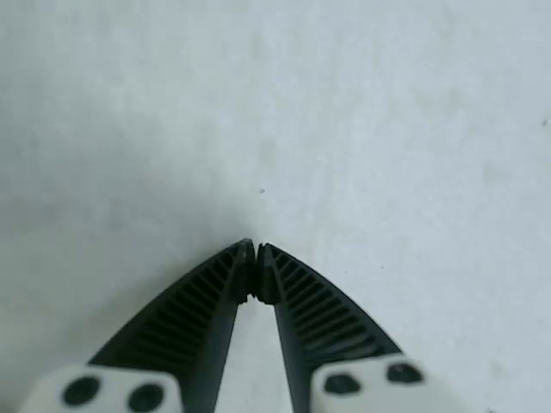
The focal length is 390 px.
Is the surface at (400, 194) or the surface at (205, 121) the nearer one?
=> surface at (205, 121)
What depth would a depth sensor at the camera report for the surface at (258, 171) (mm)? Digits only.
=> 148
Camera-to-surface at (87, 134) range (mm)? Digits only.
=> 128
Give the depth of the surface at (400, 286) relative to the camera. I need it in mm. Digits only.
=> 178
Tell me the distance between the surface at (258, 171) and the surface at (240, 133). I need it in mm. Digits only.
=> 16
